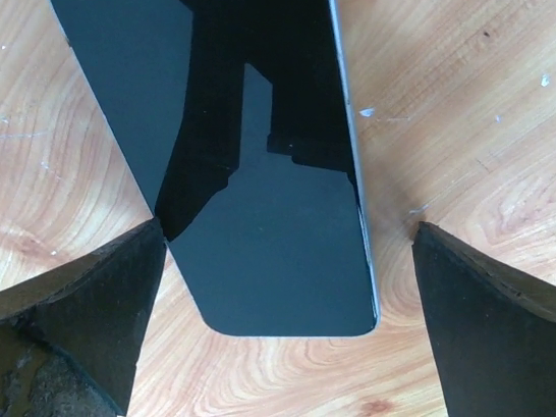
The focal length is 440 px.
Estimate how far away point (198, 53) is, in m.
0.115
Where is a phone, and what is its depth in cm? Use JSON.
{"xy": [197, 8], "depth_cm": 10.8}
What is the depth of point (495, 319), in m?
0.090
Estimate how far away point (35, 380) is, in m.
0.072
